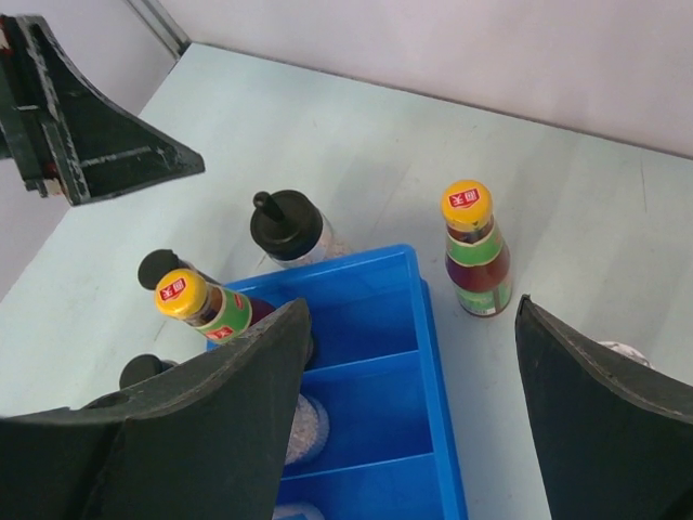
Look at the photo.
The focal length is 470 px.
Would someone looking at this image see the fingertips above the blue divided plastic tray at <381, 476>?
yes

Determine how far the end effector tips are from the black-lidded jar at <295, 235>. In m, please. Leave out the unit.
0.284

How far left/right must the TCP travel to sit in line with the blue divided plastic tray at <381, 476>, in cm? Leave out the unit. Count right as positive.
-2.8

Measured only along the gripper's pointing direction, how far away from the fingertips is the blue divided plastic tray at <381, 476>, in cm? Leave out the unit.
2.9

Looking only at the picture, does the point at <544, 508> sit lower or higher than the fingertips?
lower

